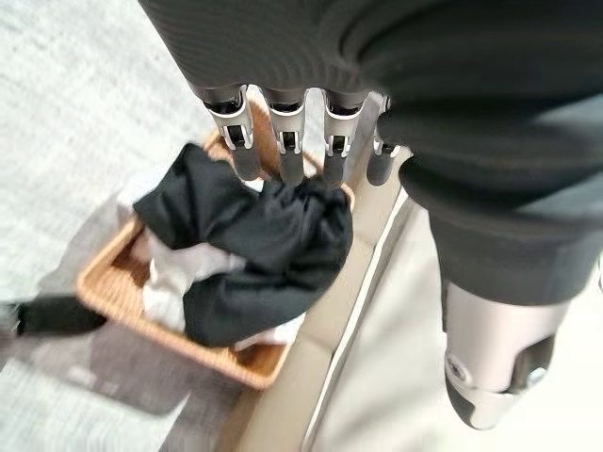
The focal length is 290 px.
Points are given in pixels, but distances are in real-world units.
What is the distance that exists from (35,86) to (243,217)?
48.7 cm

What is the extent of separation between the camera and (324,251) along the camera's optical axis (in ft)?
1.452

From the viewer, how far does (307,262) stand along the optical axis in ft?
1.415

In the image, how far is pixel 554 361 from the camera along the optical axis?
42.5cm

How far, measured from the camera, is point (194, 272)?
1.323ft

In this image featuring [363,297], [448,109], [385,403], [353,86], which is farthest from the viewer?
[363,297]

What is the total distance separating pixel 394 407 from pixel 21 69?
817 mm

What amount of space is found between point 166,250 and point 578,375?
0.586 m

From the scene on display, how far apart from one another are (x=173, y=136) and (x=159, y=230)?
1.148 feet

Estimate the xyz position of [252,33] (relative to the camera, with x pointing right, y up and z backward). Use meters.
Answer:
(-0.012, 0.046, -0.065)

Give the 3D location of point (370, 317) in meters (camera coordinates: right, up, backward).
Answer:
(0.098, -0.118, -0.460)

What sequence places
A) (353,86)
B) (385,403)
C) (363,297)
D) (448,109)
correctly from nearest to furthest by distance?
(448,109) → (353,86) → (385,403) → (363,297)

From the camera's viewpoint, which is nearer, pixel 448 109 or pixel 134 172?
pixel 448 109

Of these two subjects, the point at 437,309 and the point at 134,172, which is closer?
the point at 437,309

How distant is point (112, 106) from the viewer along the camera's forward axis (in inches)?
23.18

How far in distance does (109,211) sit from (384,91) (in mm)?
620

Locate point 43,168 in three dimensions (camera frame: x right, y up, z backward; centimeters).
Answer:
(-45.9, 12.9, -51.2)

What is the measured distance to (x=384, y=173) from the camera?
155 millimetres

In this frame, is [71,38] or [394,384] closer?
[394,384]

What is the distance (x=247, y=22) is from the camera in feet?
0.205

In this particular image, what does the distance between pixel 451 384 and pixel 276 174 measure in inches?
21.15

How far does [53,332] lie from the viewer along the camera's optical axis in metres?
0.460

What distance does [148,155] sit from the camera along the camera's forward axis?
60.7 cm
